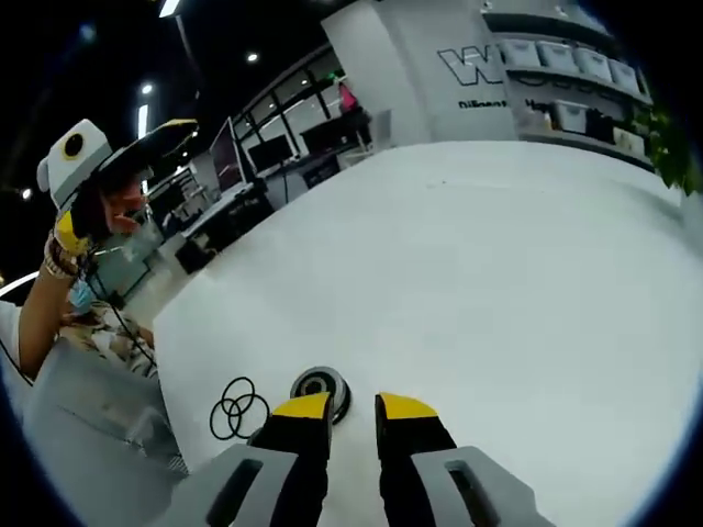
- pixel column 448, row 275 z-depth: 21.7 centimeters
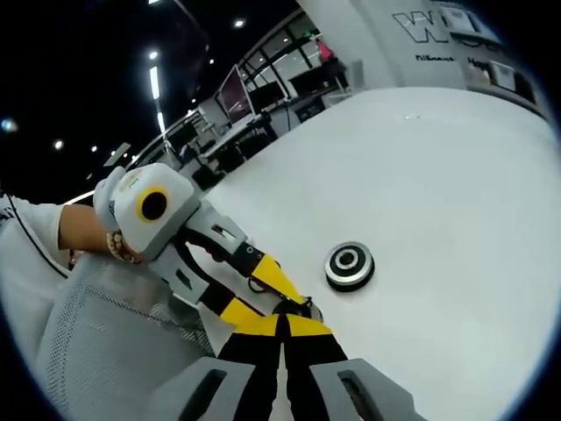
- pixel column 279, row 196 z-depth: 31.7 centimeters
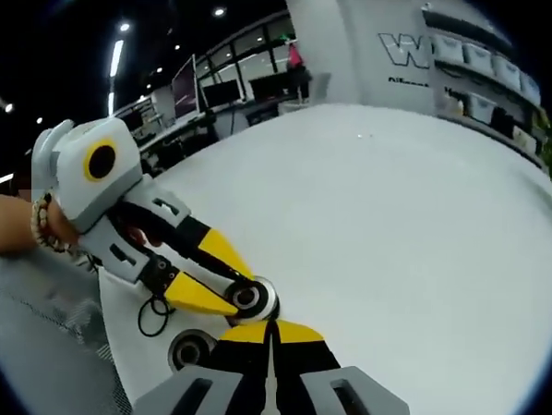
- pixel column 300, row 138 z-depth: 46.6 centimeters
